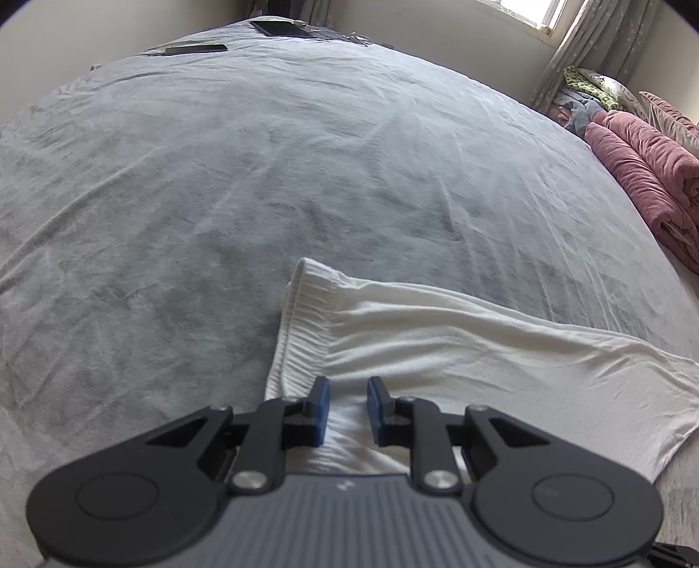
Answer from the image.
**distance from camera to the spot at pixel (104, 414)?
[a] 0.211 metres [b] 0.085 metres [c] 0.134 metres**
[c] 0.134 metres

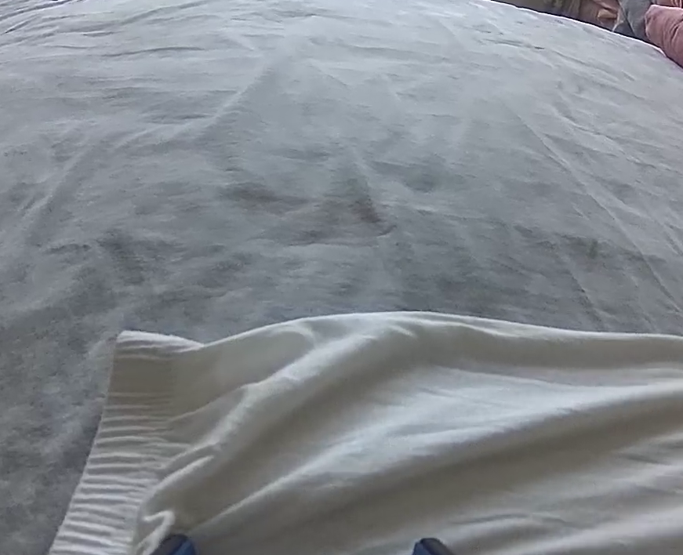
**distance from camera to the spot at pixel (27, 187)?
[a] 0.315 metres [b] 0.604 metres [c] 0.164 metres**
[a] 0.315 metres

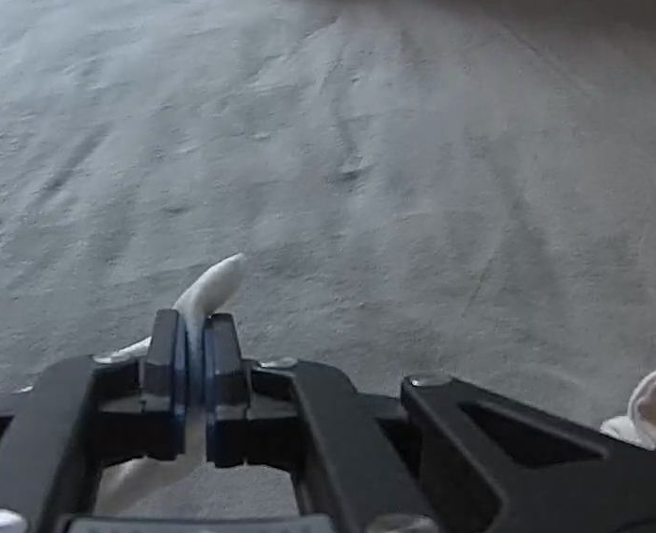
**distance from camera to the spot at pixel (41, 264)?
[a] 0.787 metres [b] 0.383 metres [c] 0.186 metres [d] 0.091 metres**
[b] 0.383 metres

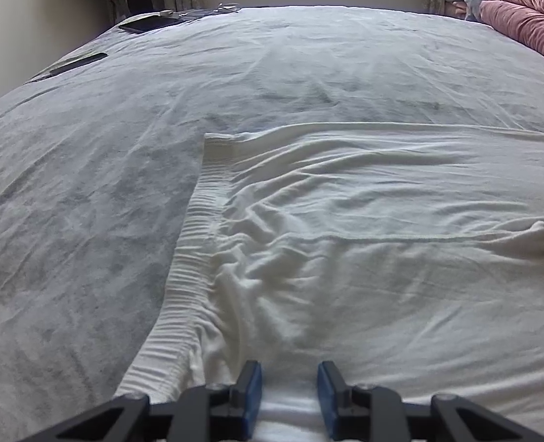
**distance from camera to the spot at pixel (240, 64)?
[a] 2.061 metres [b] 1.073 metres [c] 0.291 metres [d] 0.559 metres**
[d] 0.559 metres

